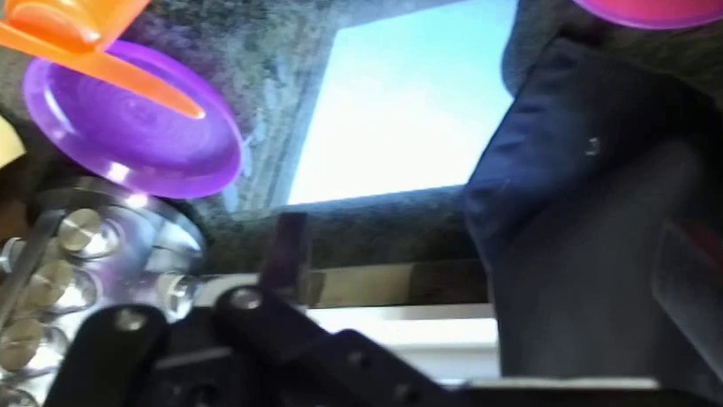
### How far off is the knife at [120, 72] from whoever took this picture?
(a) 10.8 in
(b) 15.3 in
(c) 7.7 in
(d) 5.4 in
(b)

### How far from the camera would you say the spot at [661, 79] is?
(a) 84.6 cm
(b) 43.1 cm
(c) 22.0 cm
(b)

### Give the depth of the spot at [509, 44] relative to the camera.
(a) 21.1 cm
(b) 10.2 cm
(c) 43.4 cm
(c)

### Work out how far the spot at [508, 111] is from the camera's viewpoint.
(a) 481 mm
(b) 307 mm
(a)

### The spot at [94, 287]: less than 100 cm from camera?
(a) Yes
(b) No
(a)

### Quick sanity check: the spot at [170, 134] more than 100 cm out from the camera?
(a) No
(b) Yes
(a)

